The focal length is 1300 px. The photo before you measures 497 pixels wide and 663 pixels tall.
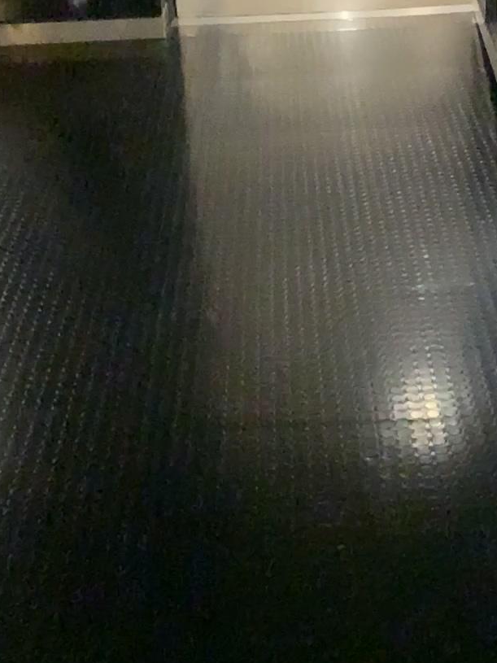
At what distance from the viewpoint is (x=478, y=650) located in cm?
209

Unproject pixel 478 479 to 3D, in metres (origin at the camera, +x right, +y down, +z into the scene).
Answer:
(0.45, 0.29, 2.52)

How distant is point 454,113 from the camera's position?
434 centimetres

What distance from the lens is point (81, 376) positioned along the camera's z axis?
2.98 m

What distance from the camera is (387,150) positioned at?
161 inches

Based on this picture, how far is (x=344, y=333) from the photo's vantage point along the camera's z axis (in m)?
3.07

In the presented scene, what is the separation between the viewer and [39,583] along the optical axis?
7.60 ft

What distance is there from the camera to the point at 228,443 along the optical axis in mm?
2690

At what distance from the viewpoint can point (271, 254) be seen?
11.4 ft

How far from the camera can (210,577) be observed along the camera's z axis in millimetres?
2309
